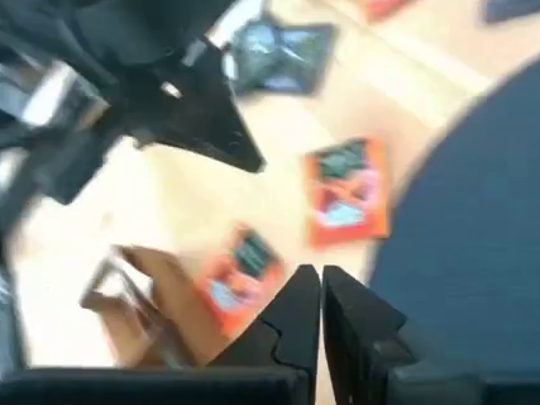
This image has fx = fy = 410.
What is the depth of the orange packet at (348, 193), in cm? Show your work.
Physical span: about 7.6 cm
Opposite edges: (346, 142), (350, 240)
Span in the image = sqrt((350 - 346)^2 + (240 - 142)^2) = 98 px
Depth = focal length * physical span / span in the image = 410 * 7.6 / 98 = 31.8 cm
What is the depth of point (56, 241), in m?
0.56
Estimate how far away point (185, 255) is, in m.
0.40
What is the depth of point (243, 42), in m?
0.41
